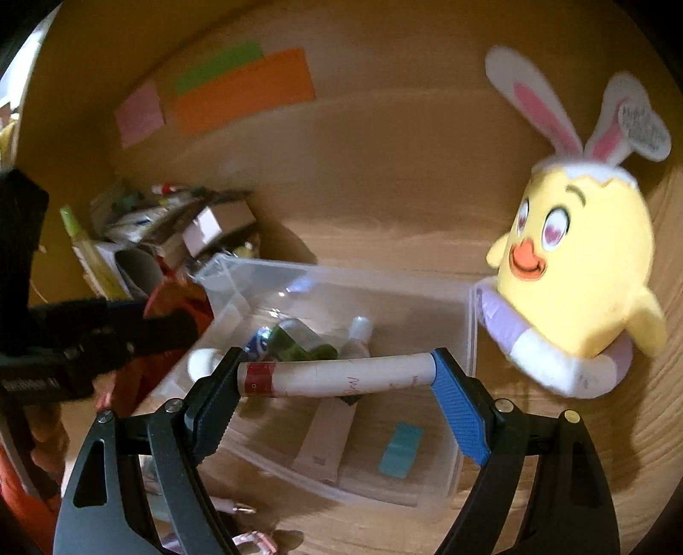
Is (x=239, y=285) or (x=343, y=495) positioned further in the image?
(x=239, y=285)

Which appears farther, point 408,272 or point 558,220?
point 408,272

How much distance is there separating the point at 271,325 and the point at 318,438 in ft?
0.476

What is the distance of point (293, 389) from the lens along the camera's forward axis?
9.8 centimetres

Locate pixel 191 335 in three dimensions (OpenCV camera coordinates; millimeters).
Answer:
(-76, 27, 122)

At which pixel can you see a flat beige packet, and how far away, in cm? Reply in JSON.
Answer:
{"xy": [327, 440], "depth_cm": 17.2}

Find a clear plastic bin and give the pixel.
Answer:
(468, 325)

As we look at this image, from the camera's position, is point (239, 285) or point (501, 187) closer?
point (501, 187)

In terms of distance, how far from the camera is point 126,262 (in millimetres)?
257

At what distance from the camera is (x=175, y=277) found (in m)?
0.315

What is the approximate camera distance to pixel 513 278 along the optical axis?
164 mm

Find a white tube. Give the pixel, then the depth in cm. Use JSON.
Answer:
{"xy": [337, 378], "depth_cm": 10.0}

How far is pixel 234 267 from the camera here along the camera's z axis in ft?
0.879

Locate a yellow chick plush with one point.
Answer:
[585, 265]

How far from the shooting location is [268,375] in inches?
3.90

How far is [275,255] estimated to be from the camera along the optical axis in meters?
0.374

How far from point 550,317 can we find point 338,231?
25.1 centimetres

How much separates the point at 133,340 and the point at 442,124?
28.3 cm

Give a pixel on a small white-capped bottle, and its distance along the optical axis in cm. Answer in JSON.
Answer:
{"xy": [357, 337], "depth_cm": 22.9}

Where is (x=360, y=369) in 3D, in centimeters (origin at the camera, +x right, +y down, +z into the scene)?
(0.9, 3.5, 10.2)

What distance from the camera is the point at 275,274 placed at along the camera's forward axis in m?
0.250
